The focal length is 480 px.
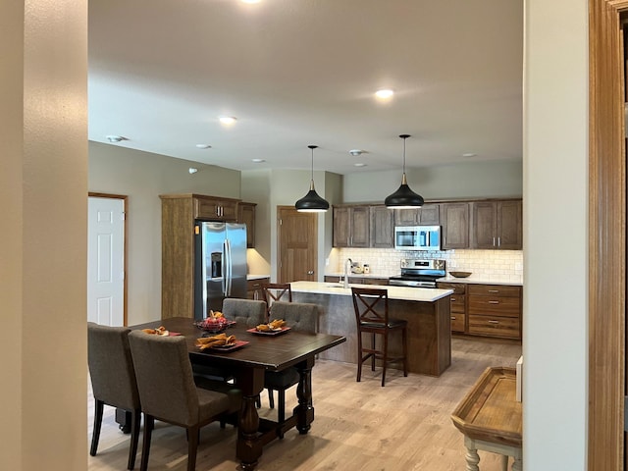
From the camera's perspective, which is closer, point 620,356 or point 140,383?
point 620,356

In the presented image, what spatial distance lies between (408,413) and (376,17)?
313 cm

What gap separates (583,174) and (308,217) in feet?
23.5

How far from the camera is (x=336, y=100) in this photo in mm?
4078

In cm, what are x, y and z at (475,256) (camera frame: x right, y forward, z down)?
(256, 759, 33)

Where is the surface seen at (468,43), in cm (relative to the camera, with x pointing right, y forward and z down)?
(93, 288, -115)

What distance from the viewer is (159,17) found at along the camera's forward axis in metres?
2.54

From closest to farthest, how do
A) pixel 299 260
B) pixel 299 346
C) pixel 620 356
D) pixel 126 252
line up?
pixel 620 356 < pixel 299 346 < pixel 126 252 < pixel 299 260

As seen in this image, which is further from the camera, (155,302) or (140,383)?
(155,302)

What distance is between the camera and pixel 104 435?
3615 mm

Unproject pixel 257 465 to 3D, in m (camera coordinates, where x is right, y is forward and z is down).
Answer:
(-0.37, 3.14, 1.51)

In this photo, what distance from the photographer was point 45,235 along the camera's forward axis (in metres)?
1.22

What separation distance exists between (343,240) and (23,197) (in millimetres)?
7425

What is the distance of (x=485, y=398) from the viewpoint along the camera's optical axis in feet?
6.75

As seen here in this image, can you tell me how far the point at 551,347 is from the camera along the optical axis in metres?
1.29

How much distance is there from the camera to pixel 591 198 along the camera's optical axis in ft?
4.10

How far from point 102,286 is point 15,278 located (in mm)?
5277

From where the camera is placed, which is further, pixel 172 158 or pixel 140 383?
pixel 172 158

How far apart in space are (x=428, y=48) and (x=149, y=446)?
309 cm

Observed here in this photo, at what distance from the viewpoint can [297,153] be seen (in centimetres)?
674

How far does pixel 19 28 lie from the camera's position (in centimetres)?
115

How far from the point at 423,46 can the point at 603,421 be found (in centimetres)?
235

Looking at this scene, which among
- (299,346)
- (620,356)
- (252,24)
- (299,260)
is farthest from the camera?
(299,260)
